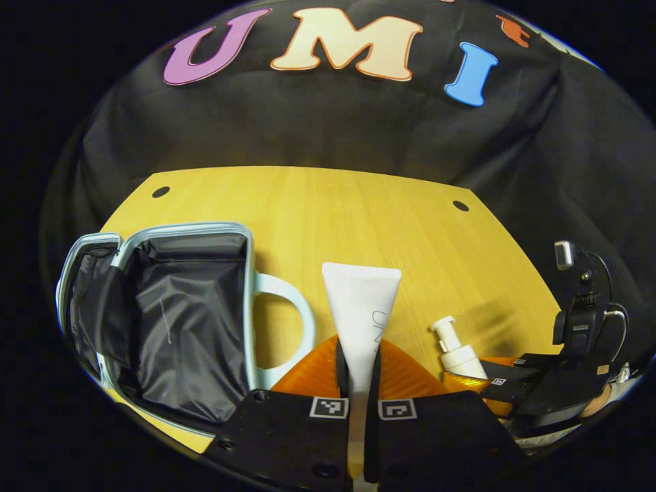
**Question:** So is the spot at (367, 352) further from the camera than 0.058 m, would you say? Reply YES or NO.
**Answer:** YES

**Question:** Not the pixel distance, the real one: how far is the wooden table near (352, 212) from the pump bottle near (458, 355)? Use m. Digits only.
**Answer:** 0.356

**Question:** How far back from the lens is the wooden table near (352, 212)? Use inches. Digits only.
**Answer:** 17.6

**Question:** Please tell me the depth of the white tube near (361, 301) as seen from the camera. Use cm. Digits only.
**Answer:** 12.7

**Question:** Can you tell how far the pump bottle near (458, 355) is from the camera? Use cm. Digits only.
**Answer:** 19.9

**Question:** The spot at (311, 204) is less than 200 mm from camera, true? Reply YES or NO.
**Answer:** NO

